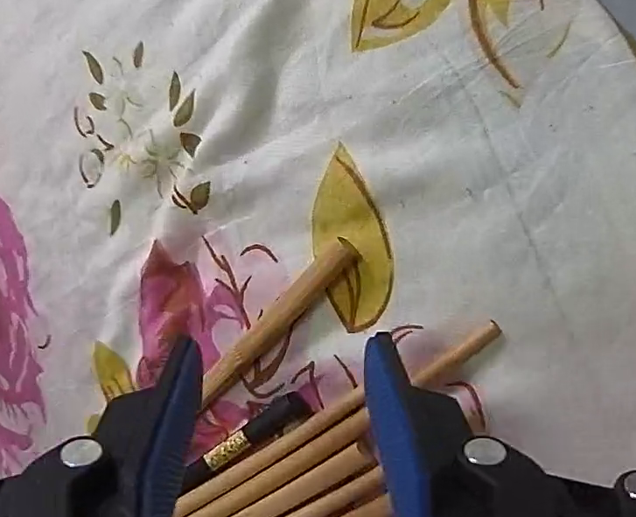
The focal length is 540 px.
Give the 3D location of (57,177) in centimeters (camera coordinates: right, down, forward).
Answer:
(-10.4, -3.1, 19.6)

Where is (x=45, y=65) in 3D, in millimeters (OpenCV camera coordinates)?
(-115, -81, 197)

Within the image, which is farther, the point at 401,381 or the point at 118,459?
the point at 401,381

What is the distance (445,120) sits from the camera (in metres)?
0.14

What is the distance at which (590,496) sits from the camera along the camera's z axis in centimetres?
7.4

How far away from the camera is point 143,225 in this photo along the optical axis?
0.18 meters

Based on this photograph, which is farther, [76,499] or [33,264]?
[33,264]

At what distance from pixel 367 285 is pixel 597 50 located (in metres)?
0.09

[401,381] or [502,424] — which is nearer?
[401,381]

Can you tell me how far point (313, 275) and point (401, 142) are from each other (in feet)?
0.15

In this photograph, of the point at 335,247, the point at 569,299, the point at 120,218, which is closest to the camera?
the point at 569,299

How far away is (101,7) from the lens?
185mm

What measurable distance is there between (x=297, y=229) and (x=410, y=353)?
49 millimetres

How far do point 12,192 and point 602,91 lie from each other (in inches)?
8.87

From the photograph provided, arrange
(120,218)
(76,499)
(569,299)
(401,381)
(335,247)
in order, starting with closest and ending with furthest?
1. (76,499)
2. (401,381)
3. (569,299)
4. (335,247)
5. (120,218)

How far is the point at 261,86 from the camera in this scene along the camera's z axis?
0.16m

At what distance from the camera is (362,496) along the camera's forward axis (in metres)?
0.15

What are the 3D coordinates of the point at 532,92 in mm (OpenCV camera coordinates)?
(58, -44, 132)

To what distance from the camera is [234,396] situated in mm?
170

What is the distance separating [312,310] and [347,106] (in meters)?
0.06

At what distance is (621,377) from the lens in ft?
0.41

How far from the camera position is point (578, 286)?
5.13 inches

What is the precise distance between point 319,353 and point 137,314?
0.07m
